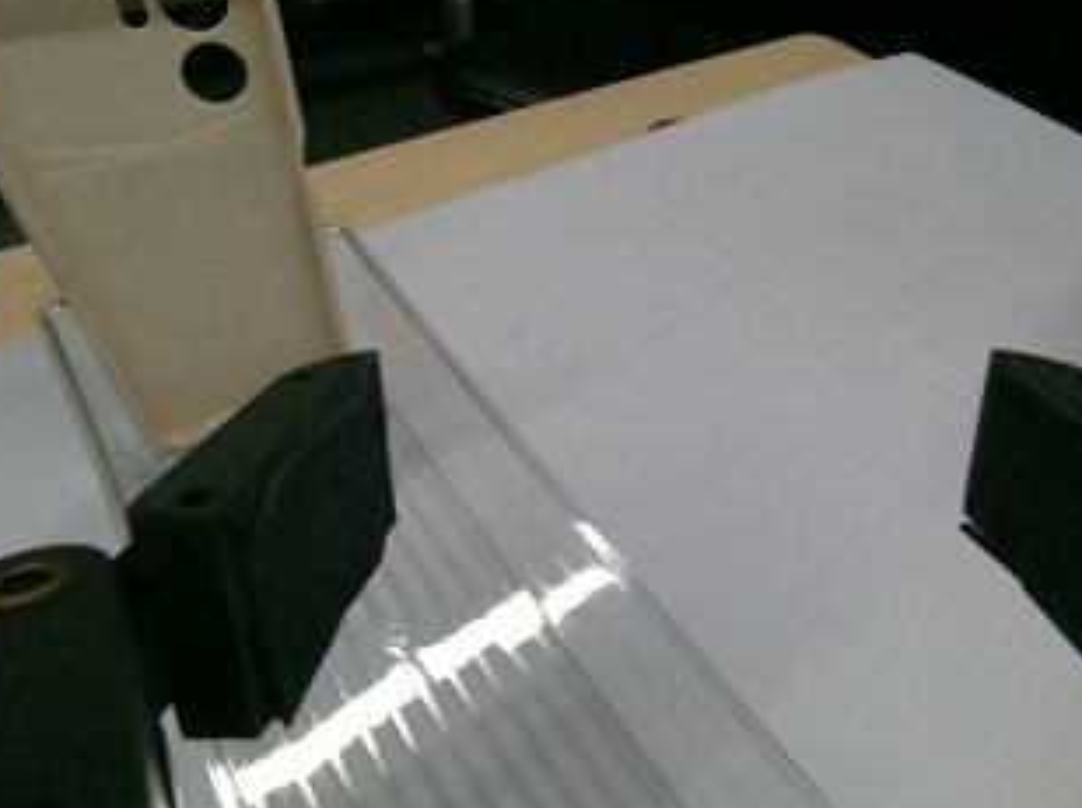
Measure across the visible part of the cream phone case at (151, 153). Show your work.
Physical span: about 8.5 cm
Edge pixels: (21, 224), (292, 77)
Apparent span = sqrt((292 - 21)^2 + (224 - 77)^2) = 308 px
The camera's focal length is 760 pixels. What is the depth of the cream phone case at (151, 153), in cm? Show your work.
Depth = focal length * physical span / apparent span = 760 * 8.5 / 308 = 21.0 cm
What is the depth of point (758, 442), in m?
0.33
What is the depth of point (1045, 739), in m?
0.25
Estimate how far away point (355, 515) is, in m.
0.09
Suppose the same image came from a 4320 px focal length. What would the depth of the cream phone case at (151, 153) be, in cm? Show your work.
Depth = focal length * physical span / apparent span = 4320 * 8.5 / 308 = 119.2 cm
